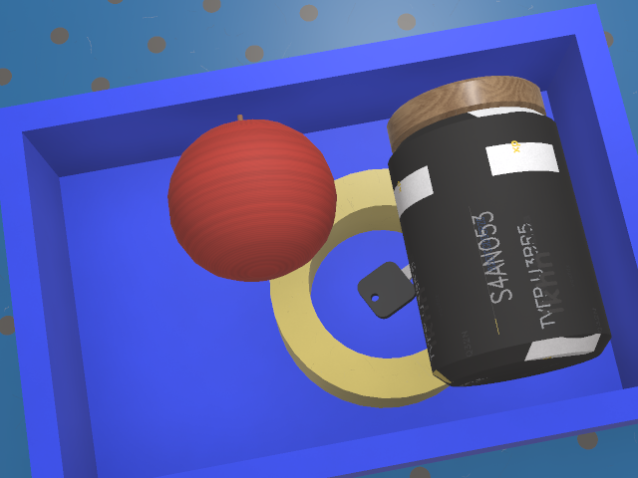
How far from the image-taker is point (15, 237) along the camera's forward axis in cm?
49.9

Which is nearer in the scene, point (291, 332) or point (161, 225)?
point (291, 332)

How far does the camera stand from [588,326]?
435 millimetres

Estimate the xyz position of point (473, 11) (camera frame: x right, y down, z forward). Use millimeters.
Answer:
(88, -129, 606)

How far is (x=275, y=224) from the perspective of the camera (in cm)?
45.5

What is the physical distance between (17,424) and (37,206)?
119 millimetres

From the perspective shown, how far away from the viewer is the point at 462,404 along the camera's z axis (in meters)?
0.548

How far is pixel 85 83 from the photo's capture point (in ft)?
1.963

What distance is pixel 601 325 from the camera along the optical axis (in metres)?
0.442

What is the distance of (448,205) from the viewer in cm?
44.8

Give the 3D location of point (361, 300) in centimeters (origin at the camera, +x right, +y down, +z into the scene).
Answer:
(2.2, 3.2, 56.2)

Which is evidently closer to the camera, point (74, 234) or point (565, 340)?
point (565, 340)

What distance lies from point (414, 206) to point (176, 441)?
0.602ft

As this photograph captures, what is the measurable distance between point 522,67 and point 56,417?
0.289m

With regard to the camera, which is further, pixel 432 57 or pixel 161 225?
pixel 161 225

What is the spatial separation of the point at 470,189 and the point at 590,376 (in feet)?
0.525

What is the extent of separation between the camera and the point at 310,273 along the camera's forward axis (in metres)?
0.532

